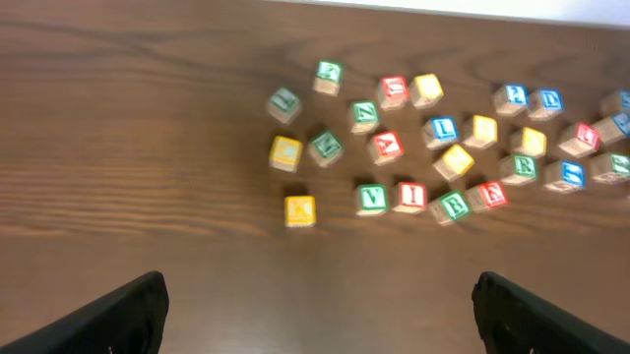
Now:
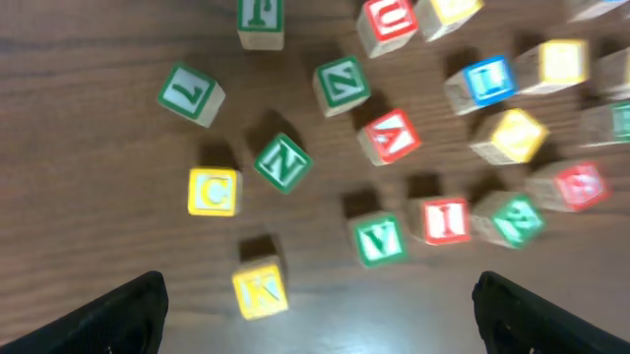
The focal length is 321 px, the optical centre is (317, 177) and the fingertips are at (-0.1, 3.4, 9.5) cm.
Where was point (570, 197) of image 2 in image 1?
[486, 198]
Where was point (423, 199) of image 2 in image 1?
[401, 182]
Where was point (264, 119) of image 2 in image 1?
[317, 126]
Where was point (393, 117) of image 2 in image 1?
[389, 134]
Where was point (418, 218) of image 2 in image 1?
[396, 195]
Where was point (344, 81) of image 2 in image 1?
[365, 111]
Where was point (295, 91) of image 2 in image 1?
[337, 116]
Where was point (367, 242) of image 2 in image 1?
[366, 196]
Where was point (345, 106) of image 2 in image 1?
[363, 125]
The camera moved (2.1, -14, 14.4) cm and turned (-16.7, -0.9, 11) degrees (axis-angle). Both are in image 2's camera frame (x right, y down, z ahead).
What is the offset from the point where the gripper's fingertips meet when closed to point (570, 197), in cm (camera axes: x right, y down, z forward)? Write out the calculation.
In image 1: (486, 198)
Lens distortion: small
Without the rotation = (486, 198) rotated by (16.7, 0.9, -11) degrees = (491, 68)
Parallax in y = 68 - 197 = -129 px
Pixels from centre = 68 - 177 = -109 px
Depth = (focal length * move down - pixels from centre * move ahead) / parallax = (321 * (-14) - (-109) * 14.4) / (-129) = (-4494 - (-1569.6)) / (-129) = -2924.4 / (-129) = 22.7 cm
Right of the camera: about 18.2 cm
Down from the camera: about 1.4 cm
Offset = (right, down, depth) - fingertips = (18.2, 1.4, 22.7) - (-0.1, 3.4, 9.5) = (18.3, -2.0, 13.2) cm
Is that point where the fingertips would close? no
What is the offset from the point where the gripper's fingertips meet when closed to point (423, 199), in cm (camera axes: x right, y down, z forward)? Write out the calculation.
In image 1: (401, 182)
Lens distortion: small
Without the rotation = (401, 182) rotated by (16.7, 0.9, -11) degrees = (401, 69)
Parallax in y = 69 - 199 = -130 px
Pixels from centre = 69 - 177 = -108 px
Depth = (focal length * move down - pixels from centre * move ahead) / parallax = (321 * (-14) - (-108) * 14.4) / (-130) = (-4494 - (-1555.2)) / (-130) = -2938.8 / (-130) = 22.6 cm
Right of the camera = (x - centre x) * depth / focal length = (423 - 317) * 22.6 / 321 = 7.5 cm
Down from the camera = (y - centre y) * depth / focal length = (199 - 177) * 22.6 / 321 = 1.5 cm
Offset = (right, down, depth) - fingertips = (7.5, 1.5, 22.6) - (-0.1, 3.4, 9.5) = (7.6, -1.9, 13.1) cm
Is that point where the fingertips would close? no
